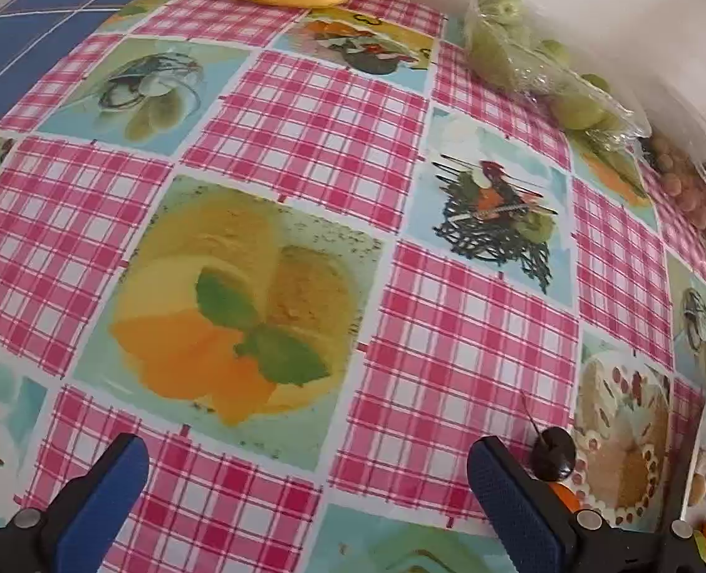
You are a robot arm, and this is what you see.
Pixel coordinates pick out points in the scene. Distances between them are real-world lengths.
Pixel (345,53) and pixel (321,413) sit about 25.6 cm from each other.
Pixel (345,53) lies at roughly 25.9 cm from the camera.
Relative to pixel (326,472), pixel (454,179) is further back by 8.2 cm.
Pixel (156,44) is at a depth of 22.9 cm.
In this photo, of pixel (378,254) and pixel (321,413), the one closer to the camera is pixel (321,413).
The actual distance between pixel (454,179) and pixel (192,452) is close to 20.7 cm.
